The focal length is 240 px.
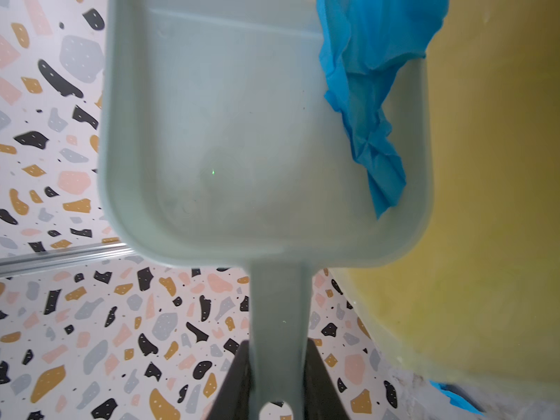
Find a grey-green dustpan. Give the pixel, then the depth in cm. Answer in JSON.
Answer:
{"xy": [233, 145], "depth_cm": 9.6}

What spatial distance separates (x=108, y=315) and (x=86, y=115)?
408 mm

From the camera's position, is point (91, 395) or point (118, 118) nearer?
point (118, 118)

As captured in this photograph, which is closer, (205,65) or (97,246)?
(205,65)

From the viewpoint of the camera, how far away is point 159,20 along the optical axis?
95 millimetres

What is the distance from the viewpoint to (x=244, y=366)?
0.08 meters

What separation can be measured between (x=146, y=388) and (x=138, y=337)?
0.10 meters

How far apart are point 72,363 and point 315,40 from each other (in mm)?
682

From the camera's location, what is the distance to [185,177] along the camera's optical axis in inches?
3.57

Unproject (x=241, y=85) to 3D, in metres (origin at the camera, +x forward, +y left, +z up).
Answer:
(0.099, 0.016, 0.047)

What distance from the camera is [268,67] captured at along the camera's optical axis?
0.335 feet

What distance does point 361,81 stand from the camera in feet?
0.35

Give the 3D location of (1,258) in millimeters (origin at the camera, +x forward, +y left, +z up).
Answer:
(521, 644, -104)

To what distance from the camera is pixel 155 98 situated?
0.09 meters

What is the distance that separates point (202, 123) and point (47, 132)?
47.7cm

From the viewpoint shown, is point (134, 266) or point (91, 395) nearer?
point (91, 395)

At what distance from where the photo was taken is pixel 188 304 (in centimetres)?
57.7

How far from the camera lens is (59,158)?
1.400 feet
